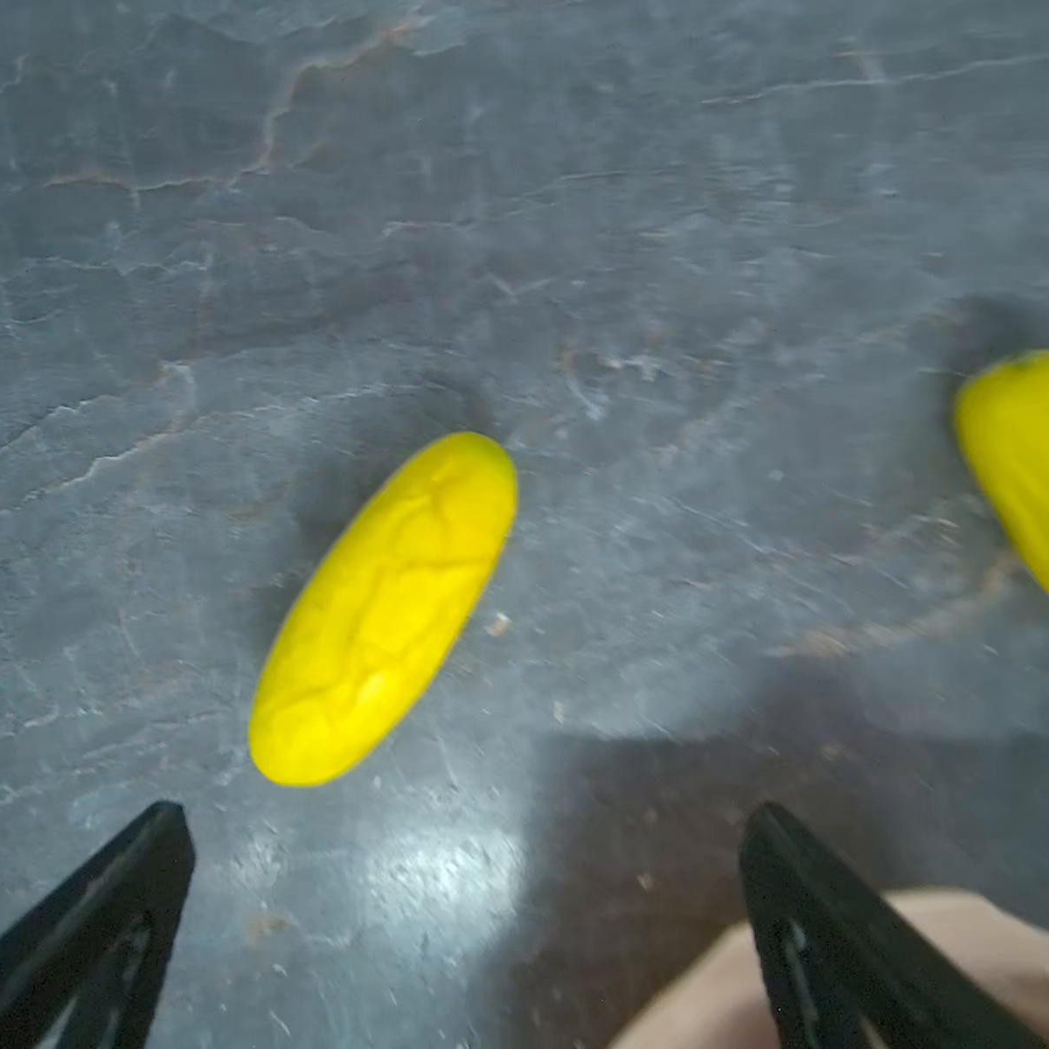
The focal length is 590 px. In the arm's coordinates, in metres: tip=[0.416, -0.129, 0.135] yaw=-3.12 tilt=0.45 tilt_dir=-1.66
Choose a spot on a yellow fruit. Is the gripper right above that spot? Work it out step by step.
Yellow fruit: pixel (378, 614)
Going straight down, the gripper lands at: (436, 669)
Gap right in the picture ≈ -0.019 m
Gap up in the picture ≈ 0.018 m
Picture right, in the arm's axes = (cos(yaw), sin(yaw)) = (cos(-3.12), sin(-3.12)) = (-1.000, -0.022)
Picture up, in the arm's axes = (-sin(yaw), cos(yaw)) = (0.022, -1.000)
Move = gap right × picture right + gap up × picture up = -0.019 × (-1.000, -0.022) + 0.018 × (0.022, -1.000) = (0.019, -0.018) m
New position = tip + move = (0.416, -0.129) + (0.019, -0.018) = (0.435, -0.147) m
Length of the move = √(0.019² + (-0.018)²) = 0.026 m
Lined up (within 0.02 m)? 0.026 ≥ 0.02, so no
